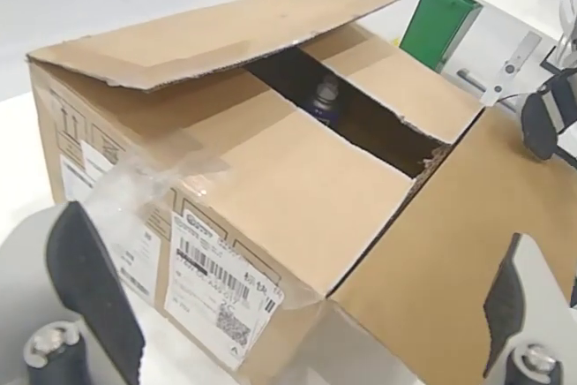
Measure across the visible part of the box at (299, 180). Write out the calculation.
Actual size ≈ 32.0 cm
Edges: (169, 319), (413, 59)
Size in the image = √((413 - 169)² + (319 - 59)²) = 357 px
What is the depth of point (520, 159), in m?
0.36
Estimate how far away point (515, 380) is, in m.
0.08
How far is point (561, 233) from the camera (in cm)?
30.9
